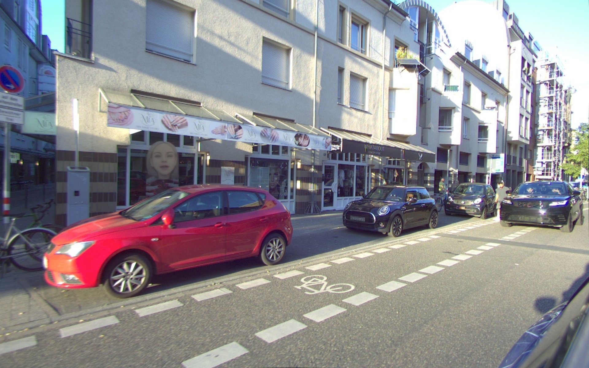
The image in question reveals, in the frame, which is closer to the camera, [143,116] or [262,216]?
[262,216]

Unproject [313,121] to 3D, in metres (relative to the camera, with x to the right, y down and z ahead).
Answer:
(0.96, -2.42, 12.87)

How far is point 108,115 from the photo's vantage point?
22.5ft

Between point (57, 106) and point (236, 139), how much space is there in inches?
171

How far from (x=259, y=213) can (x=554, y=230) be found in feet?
33.1

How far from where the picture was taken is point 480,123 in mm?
26018

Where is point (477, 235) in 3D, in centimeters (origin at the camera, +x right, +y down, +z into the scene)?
(536, 153, 873)

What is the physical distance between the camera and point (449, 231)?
9.54m

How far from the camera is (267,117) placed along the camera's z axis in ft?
37.0

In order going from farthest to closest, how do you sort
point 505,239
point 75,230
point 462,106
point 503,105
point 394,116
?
1. point 503,105
2. point 462,106
3. point 394,116
4. point 505,239
5. point 75,230

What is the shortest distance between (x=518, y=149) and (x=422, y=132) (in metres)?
23.8

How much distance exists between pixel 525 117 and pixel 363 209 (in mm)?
33828

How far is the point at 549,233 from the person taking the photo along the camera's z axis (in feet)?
30.1

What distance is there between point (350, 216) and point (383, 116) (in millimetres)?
8795

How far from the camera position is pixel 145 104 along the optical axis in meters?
8.70

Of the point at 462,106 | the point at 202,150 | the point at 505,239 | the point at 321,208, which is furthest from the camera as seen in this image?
the point at 462,106

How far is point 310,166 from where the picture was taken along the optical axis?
12839 mm

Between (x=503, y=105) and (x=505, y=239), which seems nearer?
(x=505, y=239)

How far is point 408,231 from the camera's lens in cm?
941

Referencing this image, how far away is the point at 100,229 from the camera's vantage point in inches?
156

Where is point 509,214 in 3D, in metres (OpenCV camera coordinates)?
(7.56, 1.12, 10.54)

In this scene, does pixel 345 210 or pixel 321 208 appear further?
pixel 321 208

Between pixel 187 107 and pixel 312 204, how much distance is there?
620cm
